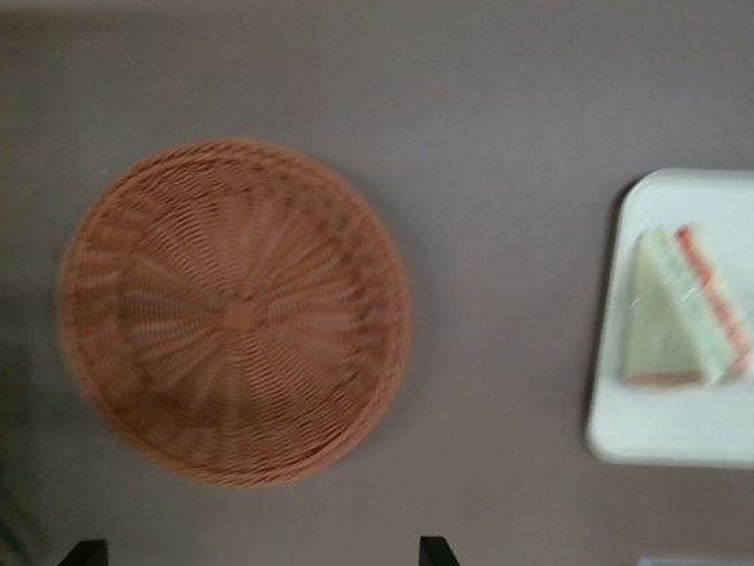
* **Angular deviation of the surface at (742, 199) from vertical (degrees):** 89
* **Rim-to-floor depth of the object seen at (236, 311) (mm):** 45
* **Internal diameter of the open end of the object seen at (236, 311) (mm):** 277
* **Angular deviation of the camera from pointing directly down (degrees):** 8
